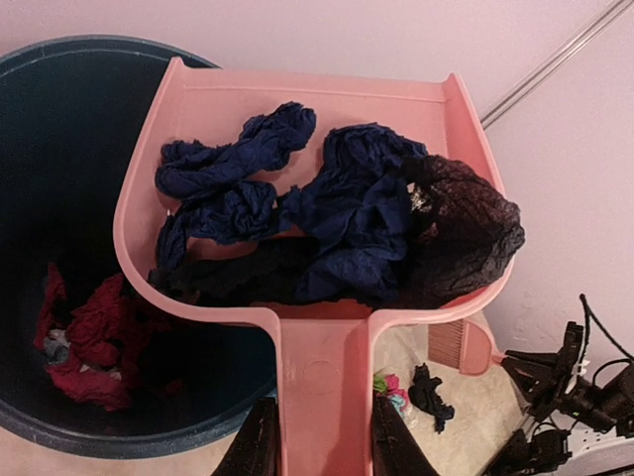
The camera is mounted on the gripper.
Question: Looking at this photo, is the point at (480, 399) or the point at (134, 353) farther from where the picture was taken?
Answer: The point at (480, 399).

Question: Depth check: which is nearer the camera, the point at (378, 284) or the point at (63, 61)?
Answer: The point at (378, 284).

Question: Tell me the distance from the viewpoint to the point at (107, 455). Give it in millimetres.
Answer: Roughly 87 mm.

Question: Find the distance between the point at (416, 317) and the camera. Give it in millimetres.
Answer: Roughly 90 mm.

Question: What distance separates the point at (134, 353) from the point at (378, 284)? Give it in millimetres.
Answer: Roughly 291 mm.

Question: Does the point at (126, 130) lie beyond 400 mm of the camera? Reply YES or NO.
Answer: NO.

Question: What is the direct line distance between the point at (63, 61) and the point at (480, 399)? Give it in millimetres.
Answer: Roughly 832 mm.

